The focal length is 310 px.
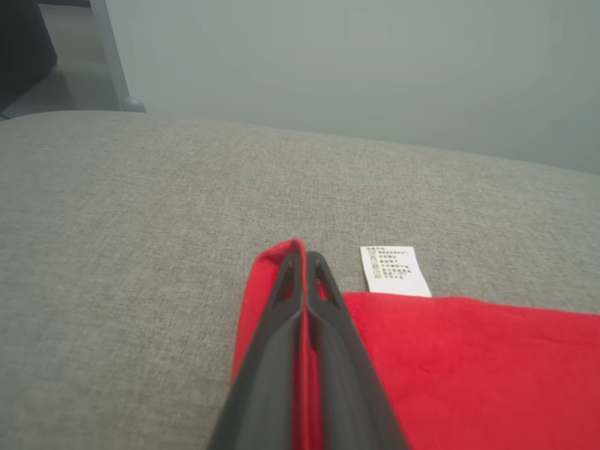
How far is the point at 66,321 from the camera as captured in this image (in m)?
0.112

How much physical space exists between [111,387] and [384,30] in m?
0.497

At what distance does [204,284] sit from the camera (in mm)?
127

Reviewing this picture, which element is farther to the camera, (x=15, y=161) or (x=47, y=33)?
(x=47, y=33)

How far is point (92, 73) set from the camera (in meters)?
1.358

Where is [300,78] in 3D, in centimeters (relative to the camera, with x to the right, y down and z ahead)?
(0.1, -22.7, 48.4)

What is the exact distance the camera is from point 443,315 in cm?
11.7

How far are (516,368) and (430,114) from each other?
48.0 cm

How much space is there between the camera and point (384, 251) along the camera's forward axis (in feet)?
0.479

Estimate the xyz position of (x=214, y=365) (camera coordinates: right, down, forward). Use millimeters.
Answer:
(-29, 48, 102)

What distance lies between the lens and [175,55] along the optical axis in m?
0.477

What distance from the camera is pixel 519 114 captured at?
48.5cm

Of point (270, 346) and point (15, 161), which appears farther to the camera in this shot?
point (15, 161)

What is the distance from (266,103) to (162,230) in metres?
0.420

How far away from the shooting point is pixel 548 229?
0.170m

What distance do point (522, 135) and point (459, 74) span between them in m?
0.167

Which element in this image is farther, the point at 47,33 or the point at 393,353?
the point at 47,33

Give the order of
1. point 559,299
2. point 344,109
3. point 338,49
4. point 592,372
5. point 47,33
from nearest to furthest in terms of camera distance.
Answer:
1. point 592,372
2. point 559,299
3. point 338,49
4. point 344,109
5. point 47,33

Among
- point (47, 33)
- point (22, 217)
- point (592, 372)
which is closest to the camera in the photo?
point (592, 372)

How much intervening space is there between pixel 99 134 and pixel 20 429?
0.650ft

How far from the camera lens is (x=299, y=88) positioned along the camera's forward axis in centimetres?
49.4

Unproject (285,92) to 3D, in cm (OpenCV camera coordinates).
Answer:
(-2.2, -21.2, 50.1)

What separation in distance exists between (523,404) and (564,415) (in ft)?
0.044
